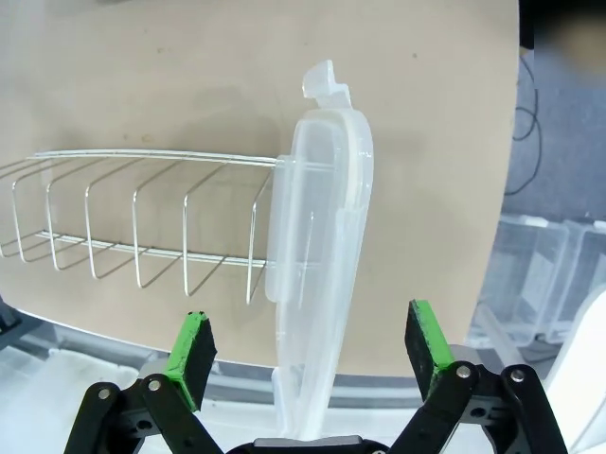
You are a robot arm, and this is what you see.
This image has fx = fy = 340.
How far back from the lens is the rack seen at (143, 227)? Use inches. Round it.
About 12 inches from the camera.
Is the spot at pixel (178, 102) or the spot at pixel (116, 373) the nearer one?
The spot at pixel (178, 102), it seems.
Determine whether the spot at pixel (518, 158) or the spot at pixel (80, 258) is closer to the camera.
The nearer one is the spot at pixel (80, 258).
